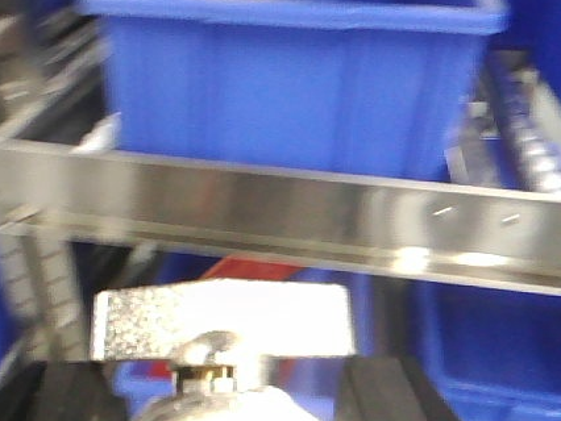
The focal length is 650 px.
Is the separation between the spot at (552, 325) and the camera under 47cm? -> no
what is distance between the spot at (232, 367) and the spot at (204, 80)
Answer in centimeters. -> 50.7
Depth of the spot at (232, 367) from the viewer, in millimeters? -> 106
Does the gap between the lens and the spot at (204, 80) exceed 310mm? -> yes
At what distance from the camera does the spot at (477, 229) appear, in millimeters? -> 634
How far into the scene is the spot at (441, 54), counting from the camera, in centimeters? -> 56.9
